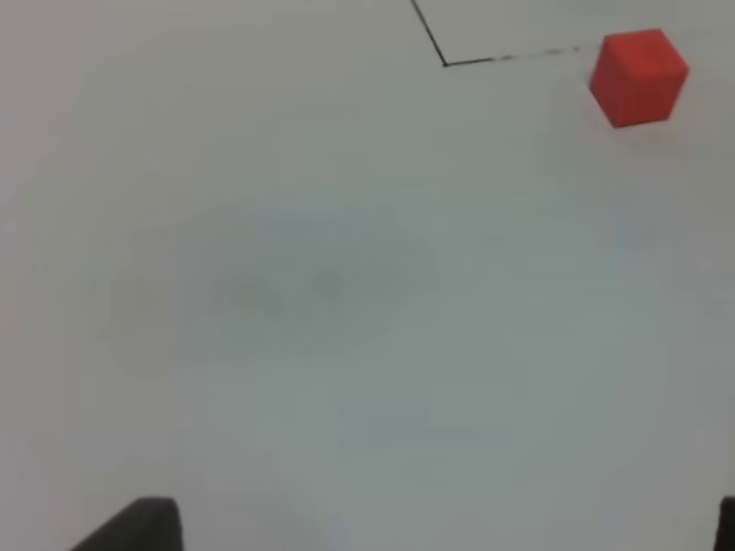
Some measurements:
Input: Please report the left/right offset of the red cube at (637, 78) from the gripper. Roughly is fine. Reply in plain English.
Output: Probably 12 centimetres right.
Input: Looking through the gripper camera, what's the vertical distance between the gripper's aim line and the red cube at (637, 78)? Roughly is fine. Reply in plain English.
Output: Go 2 centimetres up.
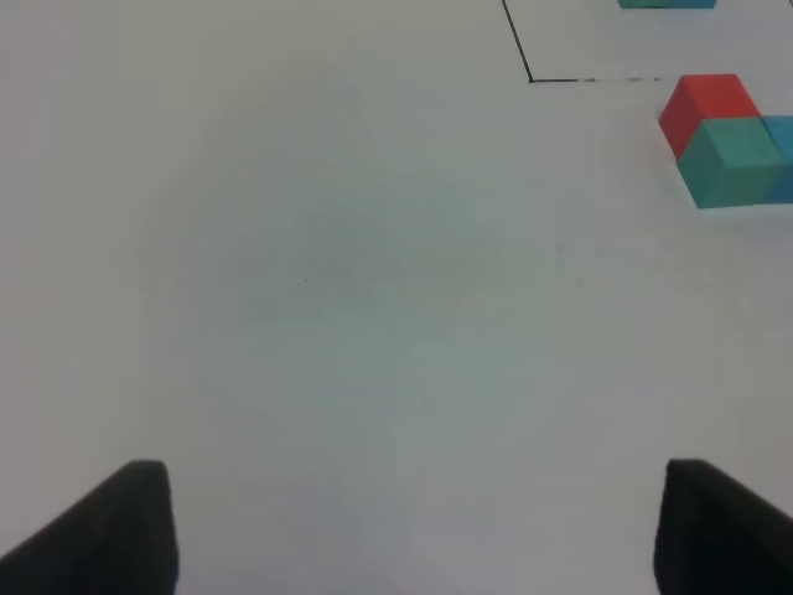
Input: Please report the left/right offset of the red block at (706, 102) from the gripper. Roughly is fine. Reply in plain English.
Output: Probably 19 centimetres right.
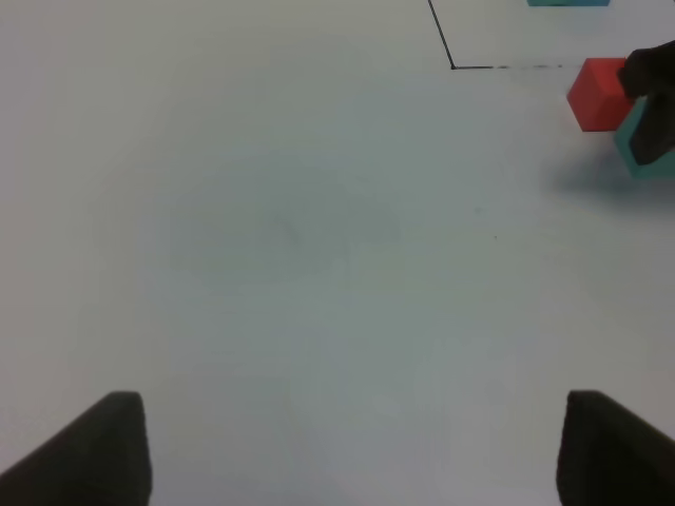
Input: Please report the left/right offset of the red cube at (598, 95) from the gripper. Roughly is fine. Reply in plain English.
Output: Probably 19 centimetres right.
